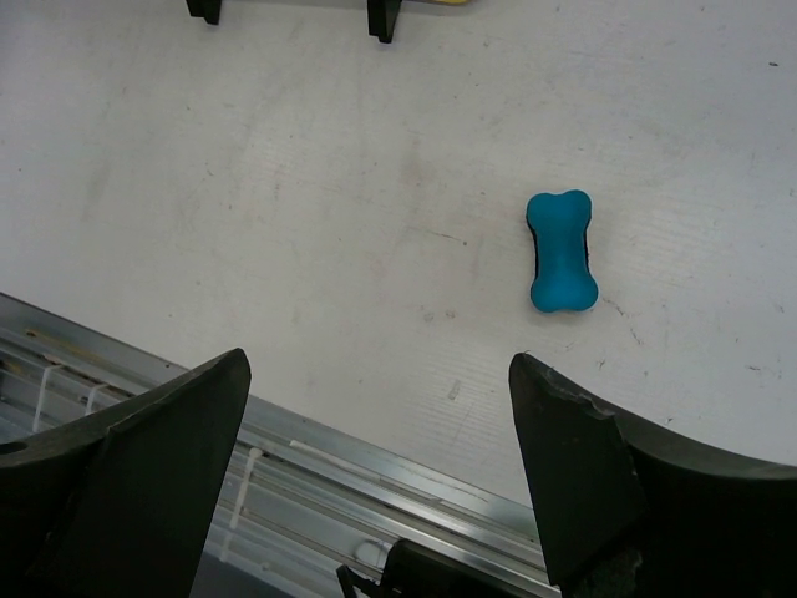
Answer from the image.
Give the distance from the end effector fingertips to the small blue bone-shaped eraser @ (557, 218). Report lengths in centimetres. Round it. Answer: 18 cm
